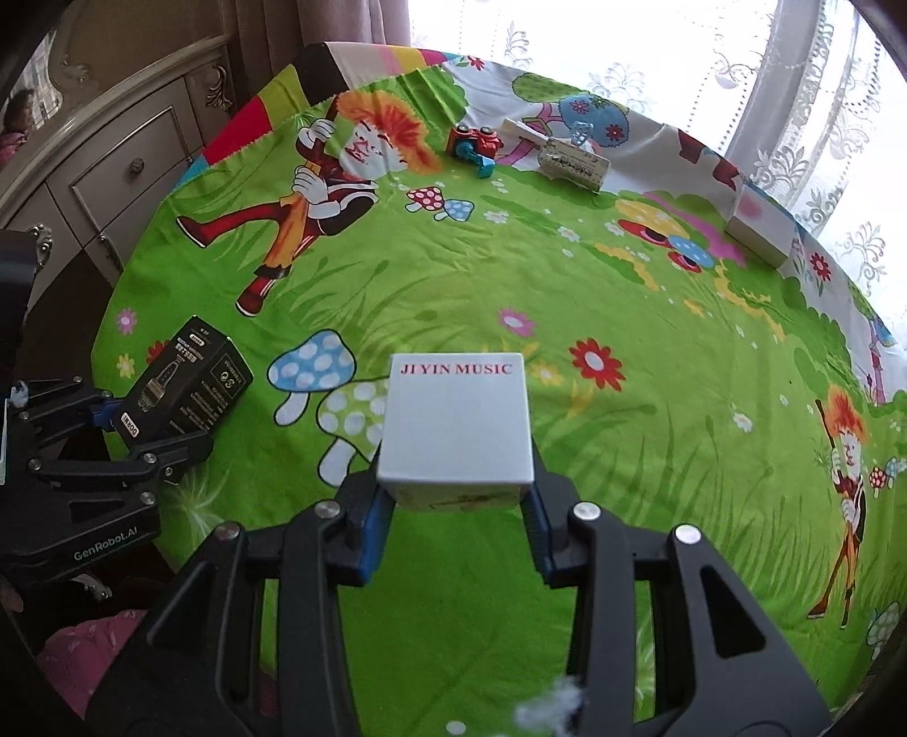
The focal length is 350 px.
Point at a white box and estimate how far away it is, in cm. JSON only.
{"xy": [458, 439], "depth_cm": 8.6}
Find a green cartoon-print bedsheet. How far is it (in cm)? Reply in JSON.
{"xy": [707, 387], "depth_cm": 19.9}
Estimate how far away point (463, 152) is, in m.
0.320
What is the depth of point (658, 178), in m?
0.343
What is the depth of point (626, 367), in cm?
20.4
